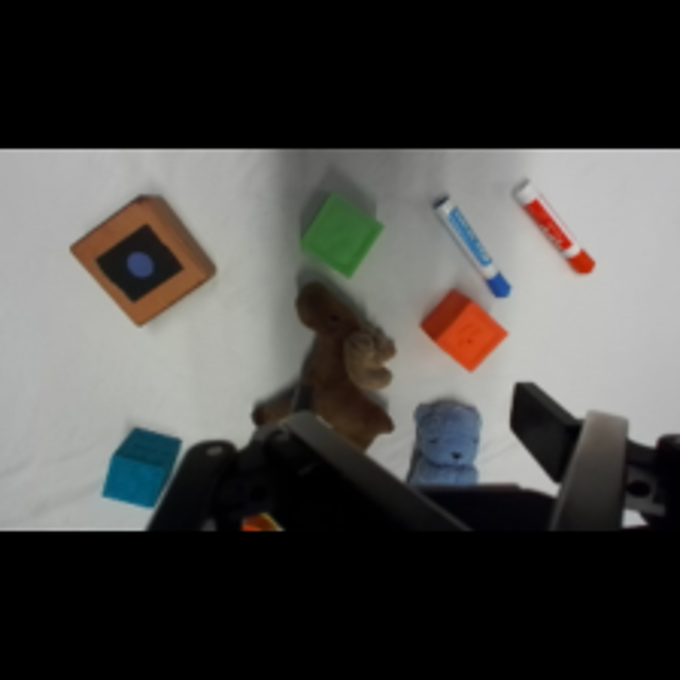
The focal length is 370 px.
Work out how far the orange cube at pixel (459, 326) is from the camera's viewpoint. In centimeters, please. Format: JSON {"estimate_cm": 36.5}
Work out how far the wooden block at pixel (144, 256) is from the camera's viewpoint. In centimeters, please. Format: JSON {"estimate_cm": 33.2}
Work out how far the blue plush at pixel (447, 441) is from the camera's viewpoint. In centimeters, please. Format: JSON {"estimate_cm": 40.4}
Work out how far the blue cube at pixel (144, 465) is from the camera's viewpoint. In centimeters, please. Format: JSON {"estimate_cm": 38.8}
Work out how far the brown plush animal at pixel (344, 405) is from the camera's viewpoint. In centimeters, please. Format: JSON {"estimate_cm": 38.0}
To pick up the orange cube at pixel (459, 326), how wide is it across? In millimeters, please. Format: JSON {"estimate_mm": 68}
